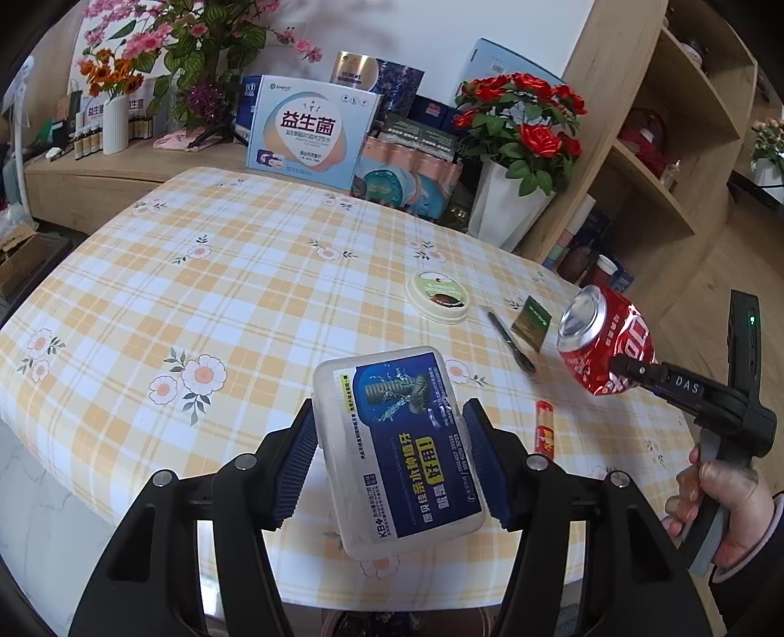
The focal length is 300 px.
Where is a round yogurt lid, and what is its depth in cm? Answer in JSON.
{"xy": [434, 293], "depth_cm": 36.2}
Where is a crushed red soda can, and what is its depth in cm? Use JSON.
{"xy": [600, 326], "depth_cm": 20.7}
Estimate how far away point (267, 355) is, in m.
0.247
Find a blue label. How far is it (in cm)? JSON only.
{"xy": [401, 399], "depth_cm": 11.0}
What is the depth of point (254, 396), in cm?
21.6
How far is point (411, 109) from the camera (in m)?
0.635
